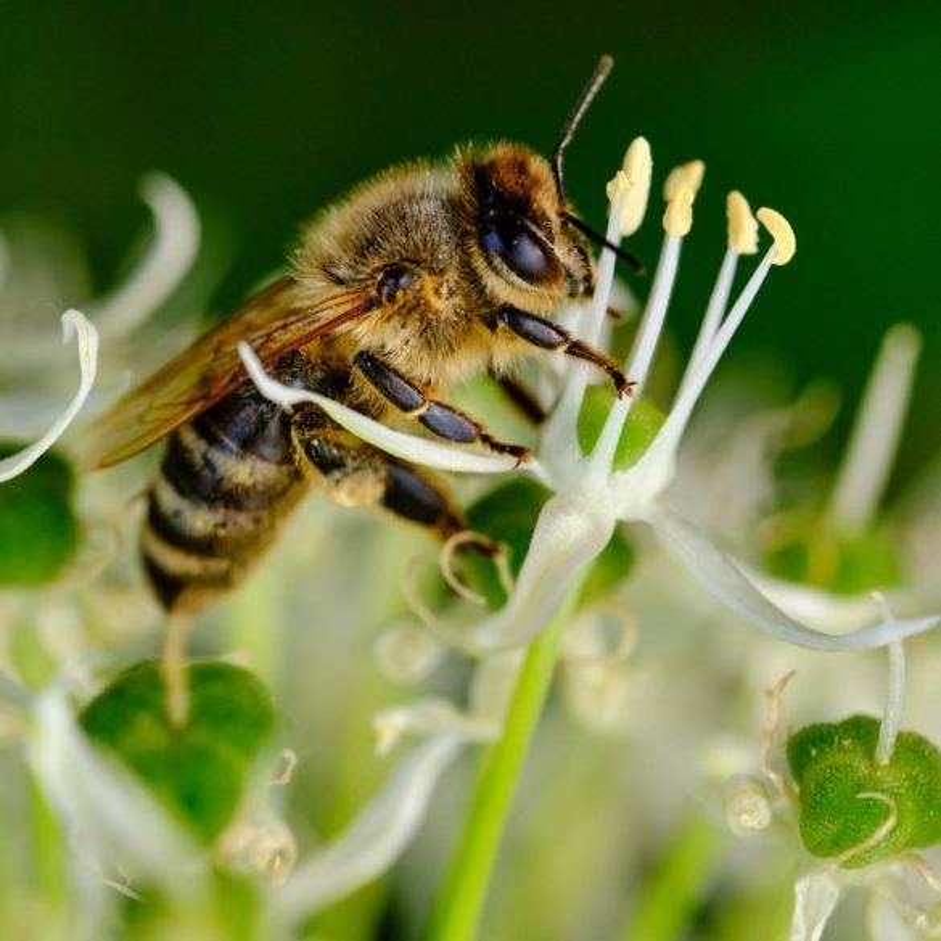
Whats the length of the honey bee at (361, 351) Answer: ~1.3 centimetres
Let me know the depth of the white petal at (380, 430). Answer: ~6.6 centimetres
